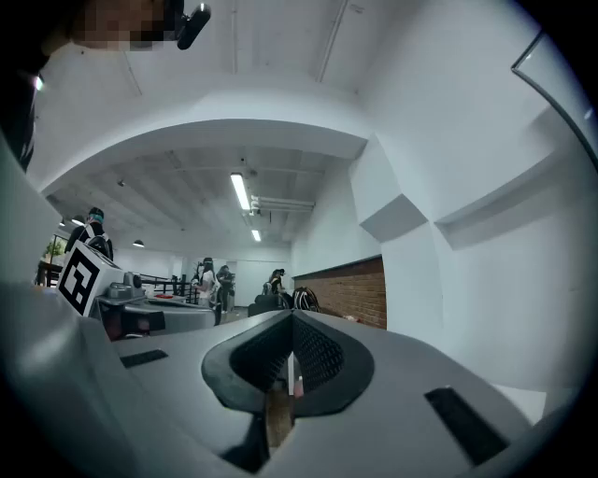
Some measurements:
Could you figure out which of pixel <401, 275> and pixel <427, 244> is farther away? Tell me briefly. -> Pixel <401, 275> is further.
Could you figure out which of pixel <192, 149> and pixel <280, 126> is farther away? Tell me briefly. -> Pixel <192, 149> is further.
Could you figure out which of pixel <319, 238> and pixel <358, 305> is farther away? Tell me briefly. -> Pixel <319, 238> is further.
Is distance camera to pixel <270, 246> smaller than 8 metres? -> Yes.
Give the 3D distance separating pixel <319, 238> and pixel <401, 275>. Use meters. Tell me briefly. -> Around 1.83 metres, point to point.
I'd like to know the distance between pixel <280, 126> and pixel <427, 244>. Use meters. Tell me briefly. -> roughly 1.09 metres
